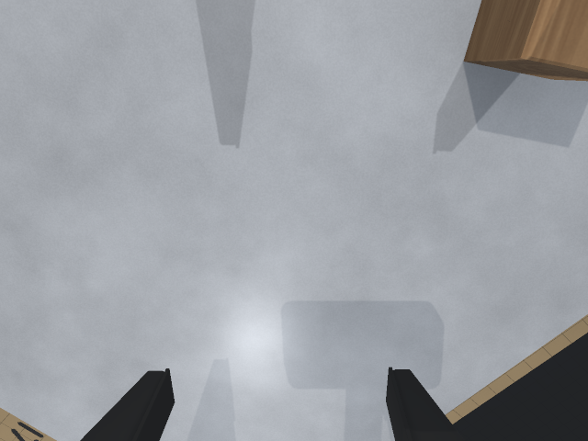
In this image, how far are the gripper's fingertips from the surface at (544, 45)? No need to be exact.
Answer:
0.14 m.
In this picture, the surface at (480, 361) is left of the gripper or right?
Answer:
Right.
What is the depth gap between the gripper fingertips and the surface at (480, 361), along the approach direction only? No need to be exact.
Answer:
0.07 m.
